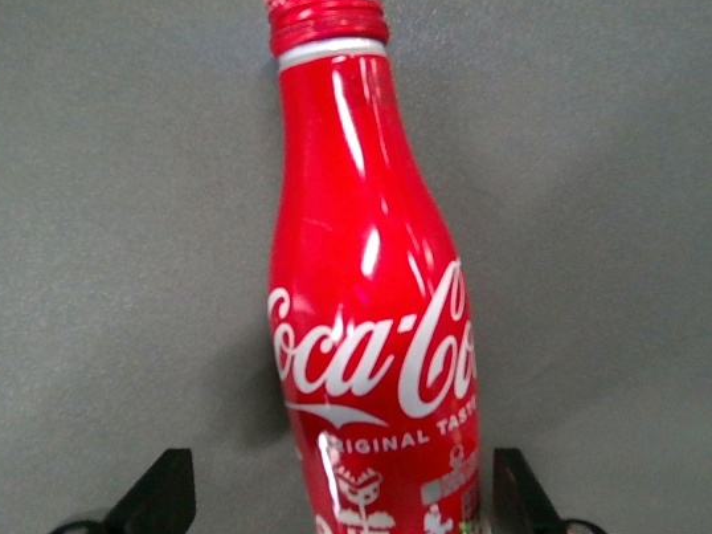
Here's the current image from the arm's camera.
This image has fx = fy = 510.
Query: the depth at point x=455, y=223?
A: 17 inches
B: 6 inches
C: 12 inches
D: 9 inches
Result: B
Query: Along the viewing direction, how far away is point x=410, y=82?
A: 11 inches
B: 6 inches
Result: B
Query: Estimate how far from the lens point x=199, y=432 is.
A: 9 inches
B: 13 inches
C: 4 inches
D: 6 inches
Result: D
